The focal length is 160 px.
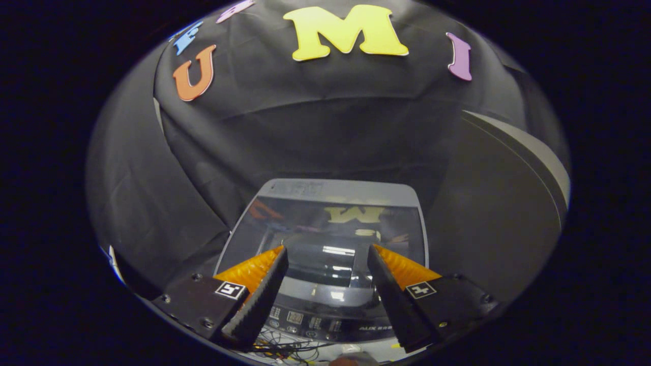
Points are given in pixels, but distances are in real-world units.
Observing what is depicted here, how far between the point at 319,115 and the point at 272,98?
185 millimetres

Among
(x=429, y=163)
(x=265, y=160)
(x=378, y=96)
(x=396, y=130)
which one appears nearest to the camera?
(x=378, y=96)

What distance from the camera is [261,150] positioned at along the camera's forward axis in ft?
2.09

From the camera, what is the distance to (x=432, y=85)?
1.188 ft

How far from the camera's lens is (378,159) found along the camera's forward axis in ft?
2.02

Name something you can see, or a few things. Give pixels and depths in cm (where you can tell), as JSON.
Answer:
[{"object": "dark glossy lid", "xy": [325, 239]}, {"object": "black cloth wall", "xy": [325, 137], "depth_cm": 57.1}, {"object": "display", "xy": [316, 321]}]

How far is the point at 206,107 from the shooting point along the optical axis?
0.48 meters

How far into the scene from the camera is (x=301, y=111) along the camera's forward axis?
502 mm

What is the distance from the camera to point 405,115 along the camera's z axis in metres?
0.47

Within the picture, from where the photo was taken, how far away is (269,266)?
0.11m

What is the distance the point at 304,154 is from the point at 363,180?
0.926ft

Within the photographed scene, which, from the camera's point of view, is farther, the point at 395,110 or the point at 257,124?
the point at 257,124

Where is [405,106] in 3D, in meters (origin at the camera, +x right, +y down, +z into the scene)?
(0.253, -0.302, 0.445)

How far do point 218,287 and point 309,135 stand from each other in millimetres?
583

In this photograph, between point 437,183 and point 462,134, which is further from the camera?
point 437,183

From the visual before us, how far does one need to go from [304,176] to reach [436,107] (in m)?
0.64

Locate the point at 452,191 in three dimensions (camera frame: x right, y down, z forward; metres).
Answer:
(0.564, 0.036, 0.600)

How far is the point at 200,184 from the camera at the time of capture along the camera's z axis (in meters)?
0.75
